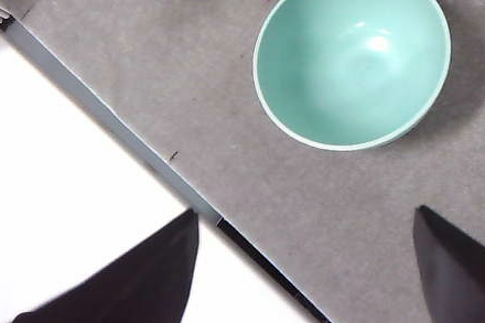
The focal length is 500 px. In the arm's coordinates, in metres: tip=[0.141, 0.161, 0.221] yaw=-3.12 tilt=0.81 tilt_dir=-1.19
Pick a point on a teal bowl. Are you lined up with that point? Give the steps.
Teal bowl: pixel (353, 50)
Spot straight below the gripper: (417, 270)
Offset right in the picture ≈ -0.033 m
Offset up in the picture ≈ 0.149 m
Picture right, in the arm's axes = (cos(yaw), sin(yaw)) = (cos(-3.12), sin(-3.12)) = (-1.000, -0.022)
Picture up, in the arm's axes = (-sin(yaw), cos(yaw)) = (0.022, -1.000)
Move = offset right * picture right + offset up * picture up = -0.033 * (-1.000, -0.022) + 0.149 * (0.022, -1.000) = (0.036, -0.148) m
Goal = tip + move = (0.141, 0.161) + (0.036, -0.148) = (0.177, 0.013) m
Distance to move = sqrt(0.036^2 + (-0.148)^2) = 0.152 m
Lined up (within 0.02 m)? 0.152 >= 0.02, so no
